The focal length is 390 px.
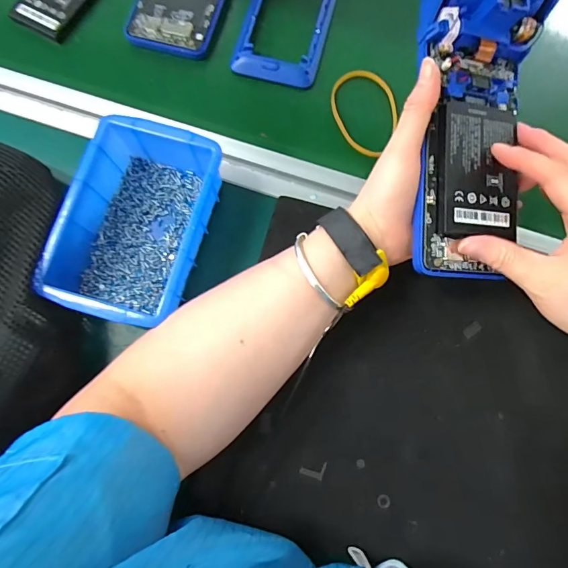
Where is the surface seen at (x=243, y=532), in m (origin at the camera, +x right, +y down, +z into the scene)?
(-0.023, 0.141, 0.219)

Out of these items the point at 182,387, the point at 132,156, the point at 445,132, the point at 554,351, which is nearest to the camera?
the point at 182,387

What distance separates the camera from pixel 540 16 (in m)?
0.26

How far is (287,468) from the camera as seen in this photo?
28.7 cm

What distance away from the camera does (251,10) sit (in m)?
0.38

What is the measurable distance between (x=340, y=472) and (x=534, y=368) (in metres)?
0.17

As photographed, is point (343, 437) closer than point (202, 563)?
No

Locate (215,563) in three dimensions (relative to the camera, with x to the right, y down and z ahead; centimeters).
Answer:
(-3.4, 13.8, 19.2)

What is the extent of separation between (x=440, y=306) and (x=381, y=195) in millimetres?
108

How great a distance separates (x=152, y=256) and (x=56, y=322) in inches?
3.40

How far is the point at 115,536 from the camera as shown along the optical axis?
0.590 ft

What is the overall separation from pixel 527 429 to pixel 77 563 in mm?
300

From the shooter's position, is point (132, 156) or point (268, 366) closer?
point (268, 366)

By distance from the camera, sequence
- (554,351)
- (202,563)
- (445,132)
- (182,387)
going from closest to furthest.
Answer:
(202,563), (182,387), (445,132), (554,351)

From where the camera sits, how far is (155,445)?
229 mm

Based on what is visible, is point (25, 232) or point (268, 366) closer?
point (268, 366)

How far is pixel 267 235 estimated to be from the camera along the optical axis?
33.0cm

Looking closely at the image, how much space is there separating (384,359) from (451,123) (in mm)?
178

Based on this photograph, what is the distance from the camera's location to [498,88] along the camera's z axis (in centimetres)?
27.5

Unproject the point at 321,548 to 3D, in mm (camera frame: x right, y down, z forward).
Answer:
(26, 184, 270)

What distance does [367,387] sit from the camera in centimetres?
30.6

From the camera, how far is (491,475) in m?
0.29

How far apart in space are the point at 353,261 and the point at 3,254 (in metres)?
0.25
